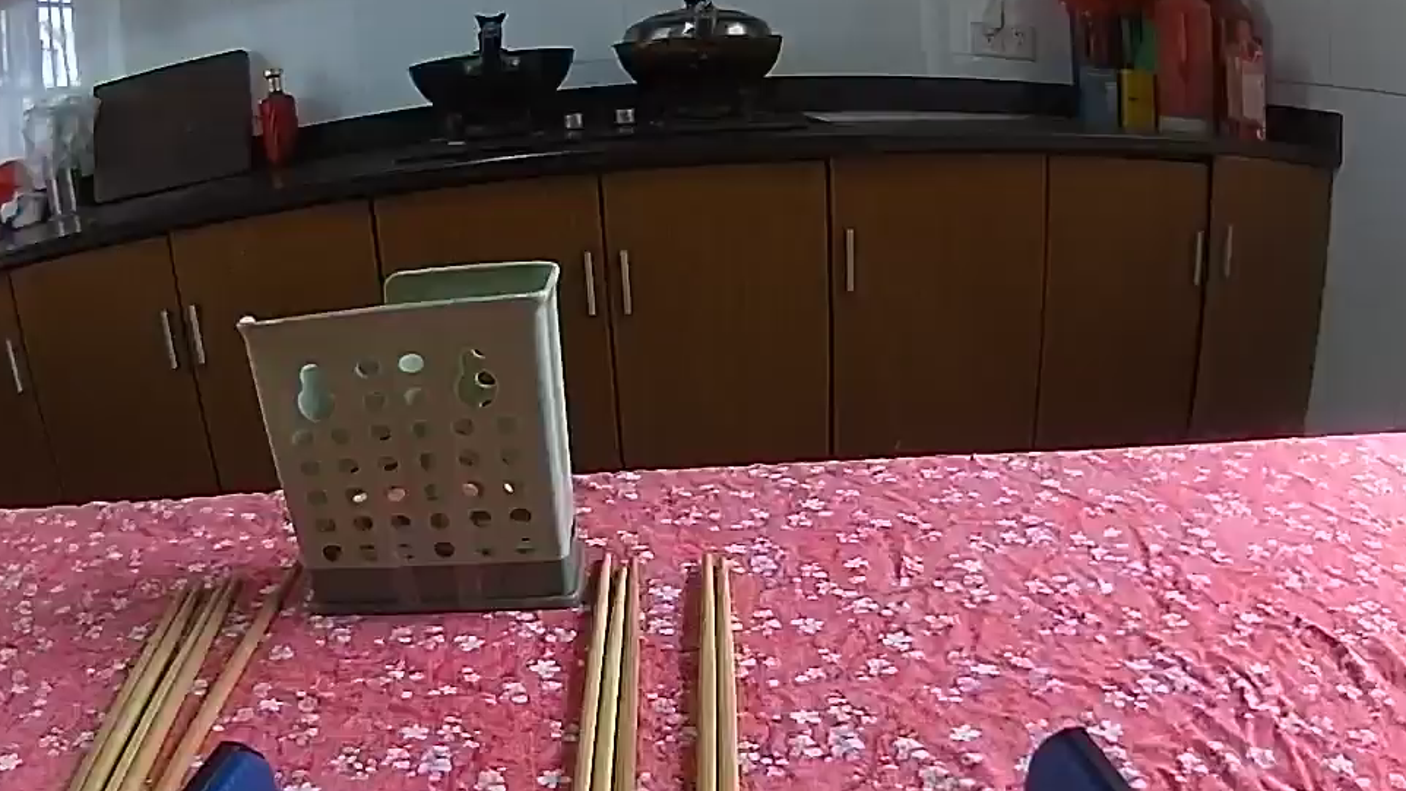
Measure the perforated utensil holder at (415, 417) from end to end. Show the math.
Physical size ~ 15.8 cm
Opposite edges: (396, 275), (425, 610)
Size in pixels = sqrt((425 - 396)**2 + (610 - 275)**2) = 336 px
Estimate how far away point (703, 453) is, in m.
1.641
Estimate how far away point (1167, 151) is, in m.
1.445
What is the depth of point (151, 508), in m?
0.530
